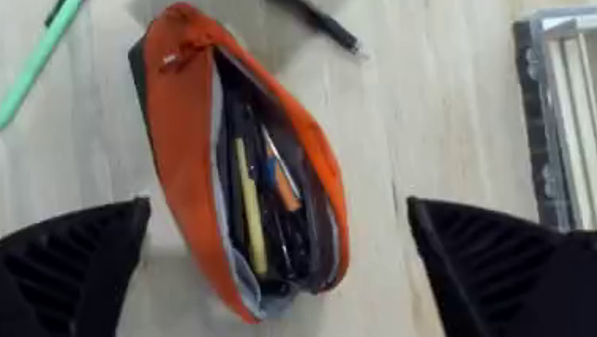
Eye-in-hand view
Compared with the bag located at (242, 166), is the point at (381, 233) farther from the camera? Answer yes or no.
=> yes
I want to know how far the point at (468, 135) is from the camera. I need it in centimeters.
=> 51.6 cm
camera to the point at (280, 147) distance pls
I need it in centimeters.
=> 43.0 cm
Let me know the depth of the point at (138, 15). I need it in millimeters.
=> 440 mm
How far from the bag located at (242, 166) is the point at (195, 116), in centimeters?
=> 5.5 cm
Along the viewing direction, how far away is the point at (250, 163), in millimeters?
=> 419 mm
